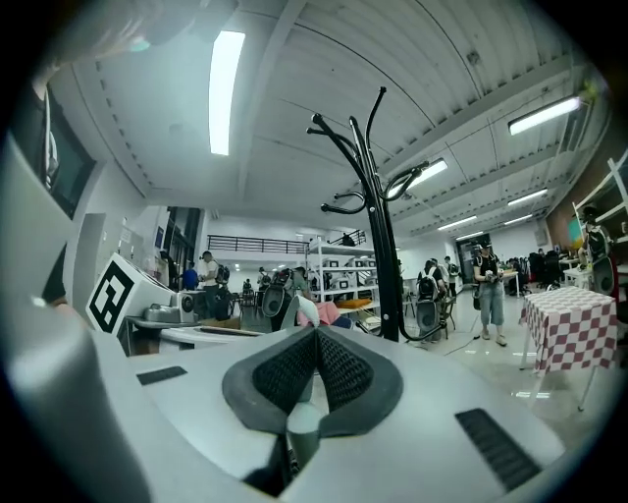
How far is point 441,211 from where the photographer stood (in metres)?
3.51

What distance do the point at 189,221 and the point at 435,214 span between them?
9.02m

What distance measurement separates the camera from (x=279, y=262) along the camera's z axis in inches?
298.00

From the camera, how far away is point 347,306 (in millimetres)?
2832

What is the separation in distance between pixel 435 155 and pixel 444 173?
93.3 centimetres

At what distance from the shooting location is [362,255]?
3.65 metres

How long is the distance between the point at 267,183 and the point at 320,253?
61.99 inches

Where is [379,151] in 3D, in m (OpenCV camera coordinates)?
(0.900, -1.443, 1.818)

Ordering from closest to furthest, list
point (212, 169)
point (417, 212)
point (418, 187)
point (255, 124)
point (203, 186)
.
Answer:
point (255, 124) → point (212, 169) → point (203, 186) → point (418, 187) → point (417, 212)

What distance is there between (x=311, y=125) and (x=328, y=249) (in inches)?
80.59

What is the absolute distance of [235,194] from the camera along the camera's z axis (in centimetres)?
260.4

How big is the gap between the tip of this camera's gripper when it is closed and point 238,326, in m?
3.27

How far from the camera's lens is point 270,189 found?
259.7cm

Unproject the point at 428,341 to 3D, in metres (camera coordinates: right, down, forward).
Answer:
(1.958, 1.589, 2.003)

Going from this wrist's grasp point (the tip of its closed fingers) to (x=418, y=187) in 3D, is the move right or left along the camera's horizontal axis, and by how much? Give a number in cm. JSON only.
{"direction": "right", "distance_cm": 212.7}

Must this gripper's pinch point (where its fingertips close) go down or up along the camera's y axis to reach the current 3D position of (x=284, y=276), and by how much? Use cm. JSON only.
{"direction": "down", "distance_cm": 38.1}

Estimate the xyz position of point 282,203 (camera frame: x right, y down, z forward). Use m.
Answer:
(-0.773, -1.046, 3.129)

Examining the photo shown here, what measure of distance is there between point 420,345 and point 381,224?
110.92 inches

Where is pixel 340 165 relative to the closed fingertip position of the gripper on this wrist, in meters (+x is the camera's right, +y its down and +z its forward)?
(0.364, -1.397, 2.008)

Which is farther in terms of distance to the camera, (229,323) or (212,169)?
(229,323)

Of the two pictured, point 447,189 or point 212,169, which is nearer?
point 212,169

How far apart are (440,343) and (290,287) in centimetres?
275.1

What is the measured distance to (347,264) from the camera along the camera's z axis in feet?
10.86

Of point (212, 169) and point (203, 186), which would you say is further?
point (203, 186)

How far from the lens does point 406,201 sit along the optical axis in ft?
10.57

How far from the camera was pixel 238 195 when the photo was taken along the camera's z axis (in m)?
2.65

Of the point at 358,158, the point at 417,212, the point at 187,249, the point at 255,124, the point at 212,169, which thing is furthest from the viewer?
the point at 187,249
